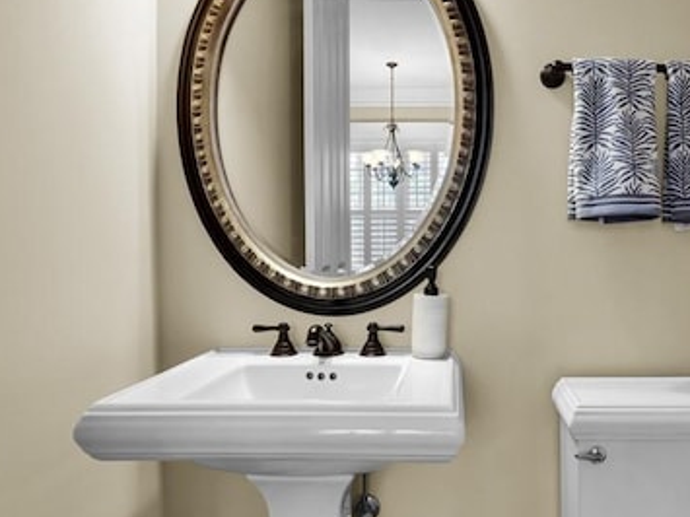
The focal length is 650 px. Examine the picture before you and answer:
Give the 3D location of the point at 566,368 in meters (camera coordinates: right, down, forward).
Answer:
(0.54, 0.27, 1.51)

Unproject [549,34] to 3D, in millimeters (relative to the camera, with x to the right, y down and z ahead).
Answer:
(494, -542, 1510)

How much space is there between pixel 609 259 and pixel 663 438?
0.45m

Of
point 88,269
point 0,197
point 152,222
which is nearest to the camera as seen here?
point 0,197

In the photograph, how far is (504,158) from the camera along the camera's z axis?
153cm

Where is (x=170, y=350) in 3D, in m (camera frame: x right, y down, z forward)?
(-0.43, 0.23, 1.70)

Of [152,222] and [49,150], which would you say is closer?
[49,150]

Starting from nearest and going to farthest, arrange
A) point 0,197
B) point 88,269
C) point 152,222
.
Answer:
point 0,197 → point 88,269 → point 152,222

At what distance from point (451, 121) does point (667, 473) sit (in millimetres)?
918

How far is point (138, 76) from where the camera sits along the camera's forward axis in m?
1.61

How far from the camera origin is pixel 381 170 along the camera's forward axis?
1.58 meters

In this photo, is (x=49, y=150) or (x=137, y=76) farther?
(x=137, y=76)

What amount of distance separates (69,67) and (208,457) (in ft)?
2.61

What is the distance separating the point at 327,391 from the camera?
4.81 feet

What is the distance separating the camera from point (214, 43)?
1.66m

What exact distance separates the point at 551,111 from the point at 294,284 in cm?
75

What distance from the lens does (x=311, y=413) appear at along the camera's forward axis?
1.08 meters

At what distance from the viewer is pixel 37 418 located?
1.23 m

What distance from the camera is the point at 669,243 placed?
147 cm

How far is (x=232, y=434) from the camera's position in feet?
3.58

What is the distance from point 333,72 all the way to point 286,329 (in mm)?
626

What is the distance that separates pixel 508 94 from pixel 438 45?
0.68 feet

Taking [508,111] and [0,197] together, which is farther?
[508,111]
